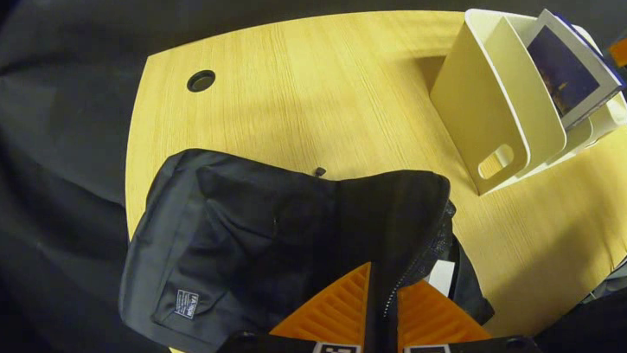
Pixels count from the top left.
- Calculate the distance from the black schoolbag @ (243, 242) to the white bookshelf @ (486, 94). Report lengths in m. Round it. Leave out the unit.
= 0.37
- The black schoolbag @ (243, 242) — depth? Report lengths in m. Round it. Leave out the unit.
= 0.32
- How far back from the lens is the white bookshelf @ (486, 94)? Report lengths in m. Round it. Leave out the unit.
= 0.29
- how far away is the point at (459, 209) from the camera in this shot
Report lengths in m. Round it. Leave out the unit.
= 0.36
- As seen in the photo, which lies farther from the camera: the point at (379, 62) or the point at (236, 232)?
= point at (379, 62)
- What is the depth value of the point at (457, 29)? Report lengths in m. Round it. Leave out the unit.
= 0.53
